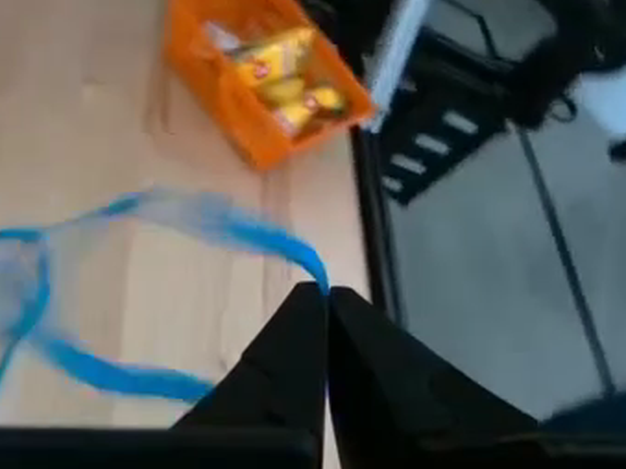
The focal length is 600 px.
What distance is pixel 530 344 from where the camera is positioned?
1.78 metres

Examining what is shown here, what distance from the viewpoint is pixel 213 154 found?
0.44 m

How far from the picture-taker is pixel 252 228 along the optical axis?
1.403 ft

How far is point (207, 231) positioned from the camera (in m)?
0.41

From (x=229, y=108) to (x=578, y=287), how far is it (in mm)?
1873

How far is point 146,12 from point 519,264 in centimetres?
169.5

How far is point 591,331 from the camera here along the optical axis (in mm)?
1953

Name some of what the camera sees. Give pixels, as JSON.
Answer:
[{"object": "band", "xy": [300, 259]}]

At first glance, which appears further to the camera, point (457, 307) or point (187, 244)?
point (457, 307)

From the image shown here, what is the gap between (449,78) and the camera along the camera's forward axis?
0.67 m

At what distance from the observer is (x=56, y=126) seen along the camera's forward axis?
37.7 centimetres

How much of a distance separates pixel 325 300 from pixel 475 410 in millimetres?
39

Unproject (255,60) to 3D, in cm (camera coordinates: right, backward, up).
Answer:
(-4.3, -43.9, 13.0)

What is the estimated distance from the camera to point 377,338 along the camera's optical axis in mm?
84

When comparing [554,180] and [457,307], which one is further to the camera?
[554,180]

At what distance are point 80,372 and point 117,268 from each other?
6.7 centimetres

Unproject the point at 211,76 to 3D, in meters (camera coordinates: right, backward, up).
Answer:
(-0.076, -0.435, 0.117)

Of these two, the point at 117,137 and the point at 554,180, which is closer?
the point at 117,137
